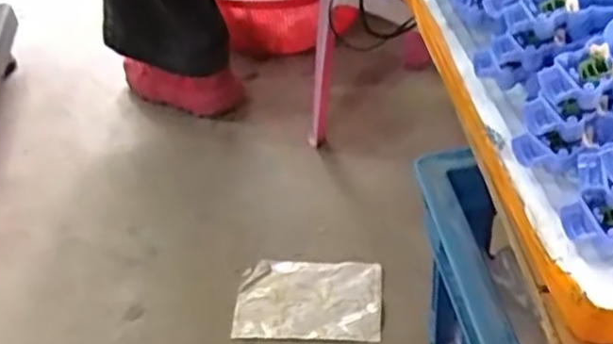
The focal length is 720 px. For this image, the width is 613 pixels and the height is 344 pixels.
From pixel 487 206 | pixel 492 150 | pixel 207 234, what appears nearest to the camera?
pixel 492 150

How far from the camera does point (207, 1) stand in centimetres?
117.2

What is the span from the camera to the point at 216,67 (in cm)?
132.8

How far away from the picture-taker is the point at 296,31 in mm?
1469

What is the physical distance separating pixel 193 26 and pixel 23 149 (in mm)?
361

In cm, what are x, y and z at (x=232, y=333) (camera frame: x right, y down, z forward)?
(-9.9, 21.5, 94.6)

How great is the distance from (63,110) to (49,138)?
7.3cm

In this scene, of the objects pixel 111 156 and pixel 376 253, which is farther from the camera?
pixel 111 156

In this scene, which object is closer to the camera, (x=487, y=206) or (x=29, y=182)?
(x=487, y=206)

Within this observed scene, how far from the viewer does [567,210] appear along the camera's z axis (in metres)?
0.381

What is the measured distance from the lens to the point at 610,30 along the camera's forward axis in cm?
42.4

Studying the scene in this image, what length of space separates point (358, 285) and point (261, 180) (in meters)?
0.294

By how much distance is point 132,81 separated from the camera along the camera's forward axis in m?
1.379

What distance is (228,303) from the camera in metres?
0.973

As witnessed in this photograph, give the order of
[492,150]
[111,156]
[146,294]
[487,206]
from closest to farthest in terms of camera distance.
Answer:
[492,150]
[487,206]
[146,294]
[111,156]

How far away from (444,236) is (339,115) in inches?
33.70

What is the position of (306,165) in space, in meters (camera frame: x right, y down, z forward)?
(-0.001, -0.010, 1.206)

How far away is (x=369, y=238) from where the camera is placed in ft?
3.501

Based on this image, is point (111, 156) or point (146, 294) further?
point (111, 156)

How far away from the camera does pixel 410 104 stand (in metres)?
1.353

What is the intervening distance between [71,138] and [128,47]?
0.614ft

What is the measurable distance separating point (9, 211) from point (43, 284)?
0.616 feet

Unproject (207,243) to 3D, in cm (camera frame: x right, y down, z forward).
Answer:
(-15.3, 11.1, 110.3)
